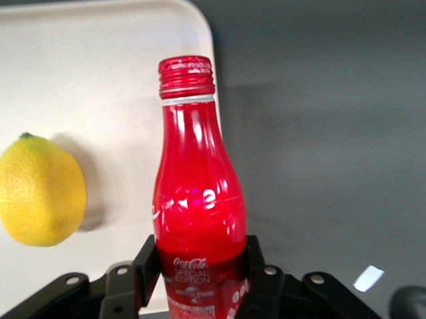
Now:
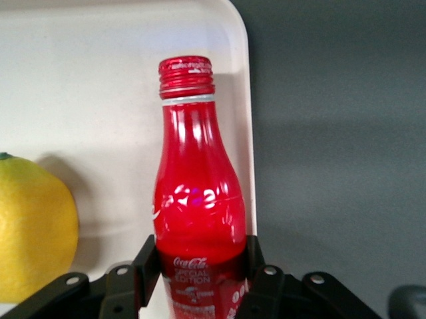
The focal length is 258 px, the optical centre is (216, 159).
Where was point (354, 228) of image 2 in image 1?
[306, 186]
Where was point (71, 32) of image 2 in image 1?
[71, 35]
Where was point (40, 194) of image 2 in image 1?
[57, 164]
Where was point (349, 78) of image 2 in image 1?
[296, 65]
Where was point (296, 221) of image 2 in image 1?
[259, 181]
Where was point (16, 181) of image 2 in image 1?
[39, 154]
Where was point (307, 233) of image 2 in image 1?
[268, 191]
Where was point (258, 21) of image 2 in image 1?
[221, 22]
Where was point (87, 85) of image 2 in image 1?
[87, 78]
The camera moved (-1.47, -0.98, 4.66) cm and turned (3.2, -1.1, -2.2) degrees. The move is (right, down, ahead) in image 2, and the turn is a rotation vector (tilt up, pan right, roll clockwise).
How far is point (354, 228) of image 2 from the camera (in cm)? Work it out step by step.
In image 1: (306, 186)
Lens distortion: small
Without the rotation = (306, 186) rotated by (-3.2, 1.1, 2.2) degrees = (311, 205)
Shift in x = 311 − 354 = -43 px
Pixels from centre = 311 − 216 = 95 px
Depth = (focal length × move right − pixels from centre × move ahead) ÷ shift = (258 × (-1.47) − 95 × 4.66) ÷ (-43) = (-379.26 − 442.7) ÷ (-43) = -821.96 ÷ (-43) = 19.1 cm
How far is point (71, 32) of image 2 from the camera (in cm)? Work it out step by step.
In image 1: (71, 35)
Lens distortion: small
Without the rotation = (71, 35) rotated by (-3.2, 1.1, 2.2) degrees = (85, 48)
Shift in y = 48 − 32 = 16 px
Pixels from centre = 48 − 159 = -111 px
Depth = (focal length × move down − pixels from centre × move ahead) ÷ shift = (258 × (-0.98) − (-111) × 4.66) ÷ 16 = (-252.84 − (-517.26)) ÷ 16 = 264.42 ÷ 16 = 16.5 cm
